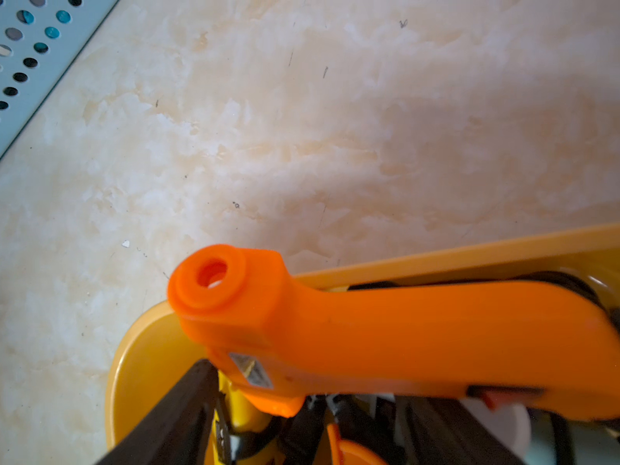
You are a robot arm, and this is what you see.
Query: Guess how far the spot at pixel (132, 54) is from the lens. In inches, please. Tell me briefly.
Result: I'd say 7.8 in.
Query: Depth check: is the spot at pixel (31, 228) in front of the spot at pixel (133, 182) from the camera's point of view? Yes or no?
Result: No.
Query: Camera-to-spot at pixel (27, 247) range? In inches, please. Tell me briefly.
Result: Approximately 8.9 in.
Query: What is the distance between the camera and the spot at pixel (45, 186)? In inches, please. Tell me briefly.
Result: 8.7 in from the camera.
Query: What depth would a depth sensor at the camera report for the spot at pixel (193, 257)? In inches, please. Tell me briefly.
Result: 2.6 in from the camera.
Query: Along the viewing direction, how far away is the spot at pixel (298, 57)? In inches, please. Tell me briefly.
Result: Maybe 6.4 in.
